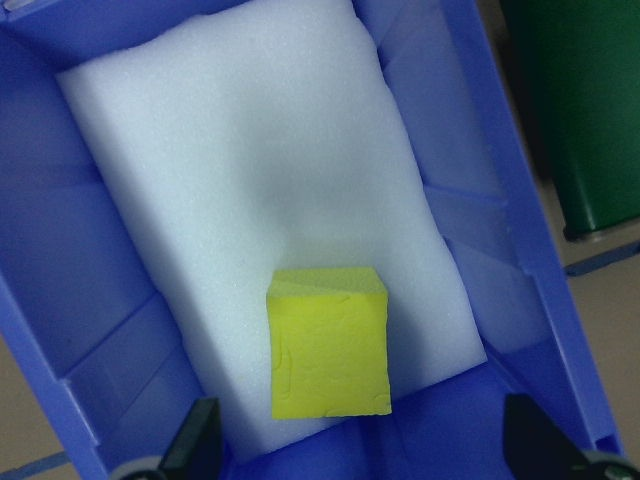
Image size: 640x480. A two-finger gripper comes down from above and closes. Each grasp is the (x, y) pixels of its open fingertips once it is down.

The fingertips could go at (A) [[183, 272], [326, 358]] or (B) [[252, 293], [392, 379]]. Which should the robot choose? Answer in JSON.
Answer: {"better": "B", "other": "finger_hits_object"}

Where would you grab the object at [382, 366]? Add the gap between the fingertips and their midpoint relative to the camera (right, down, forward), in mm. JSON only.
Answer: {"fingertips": [[253, 337], [397, 330]], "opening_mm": 78, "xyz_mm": [1, 51, 250]}

